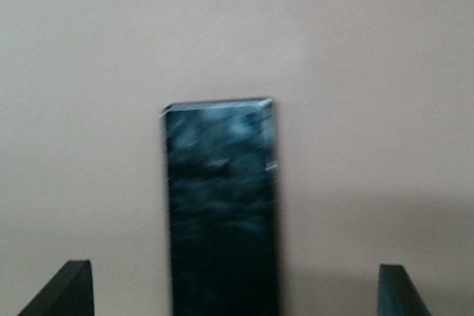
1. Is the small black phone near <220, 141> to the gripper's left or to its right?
Left
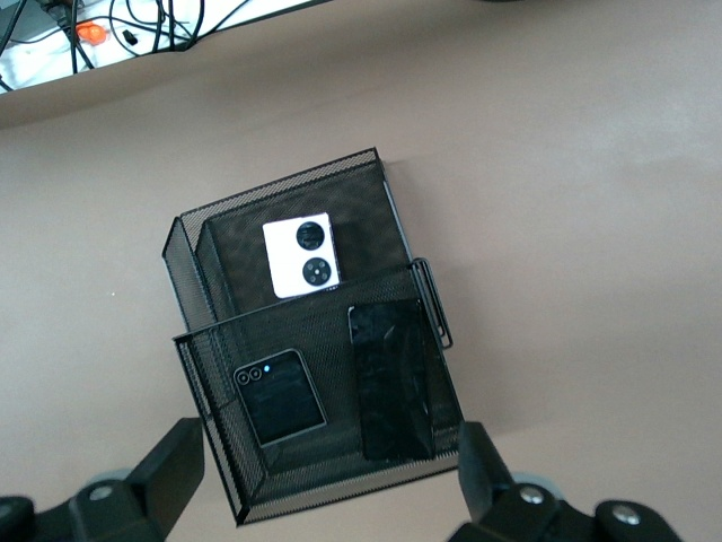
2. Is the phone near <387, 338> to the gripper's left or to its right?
Right
